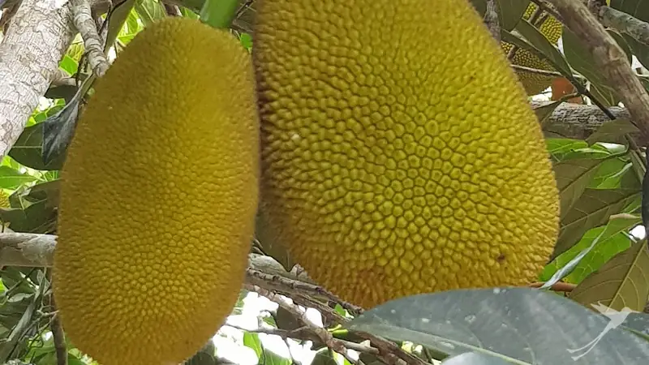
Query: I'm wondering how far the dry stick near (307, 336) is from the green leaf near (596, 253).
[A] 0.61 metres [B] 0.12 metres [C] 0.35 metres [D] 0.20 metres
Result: C
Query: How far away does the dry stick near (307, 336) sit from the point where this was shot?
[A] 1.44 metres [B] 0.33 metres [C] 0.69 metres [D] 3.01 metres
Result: A
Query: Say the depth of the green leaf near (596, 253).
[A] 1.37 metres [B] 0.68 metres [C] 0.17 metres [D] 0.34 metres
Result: A
